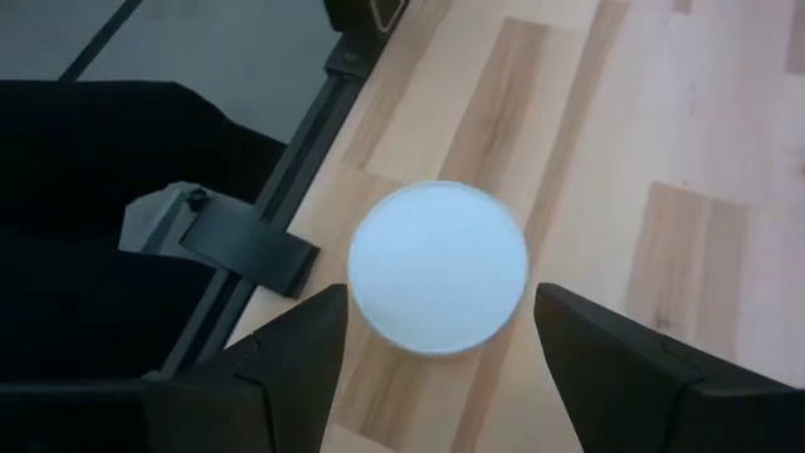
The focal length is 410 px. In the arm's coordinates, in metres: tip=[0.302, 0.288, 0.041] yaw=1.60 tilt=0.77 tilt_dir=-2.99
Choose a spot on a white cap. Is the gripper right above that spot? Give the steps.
White cap: at (437, 266)
Spot straight below the gripper: (442, 298)
Error right in the image ≈ -0.001 m
Error up in the image ≈ 0.007 m
Image right, in the arm's axes = (cos(yaw), sin(yaw)) = (cos(1.60), sin(1.60)) = (-0.029, 1.000)
Image up, in the arm's axes = (-sin(yaw), cos(yaw)) = (-1.000, -0.029)
Move = error right * image right + error up * image up = -0.001 * (-0.029, 1.000) + 0.007 * (-1.000, -0.029) = (-0.007, -0.001) m
Target = tip + move = (0.302, 0.288) + (-0.007, -0.001) = (0.295, 0.287) m
Length of the move = sqrt((-0.007)^2 + (-0.001)^2) = 0.007 m
Lined up (within 0.02 m)? 0.007 < 0.02, so yes
